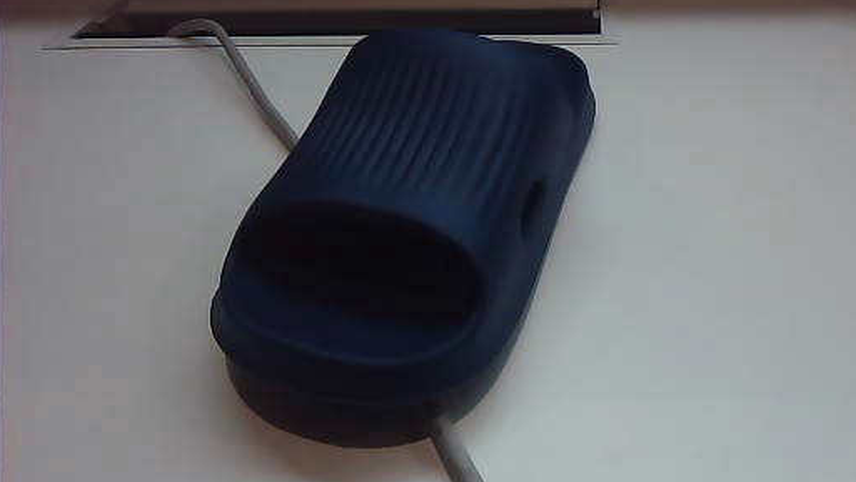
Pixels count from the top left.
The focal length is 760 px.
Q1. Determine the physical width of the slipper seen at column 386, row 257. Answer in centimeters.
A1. 10.3 cm

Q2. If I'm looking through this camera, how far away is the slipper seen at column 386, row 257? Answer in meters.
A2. 0.272 m

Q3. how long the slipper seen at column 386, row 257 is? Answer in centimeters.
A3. 15.9 cm

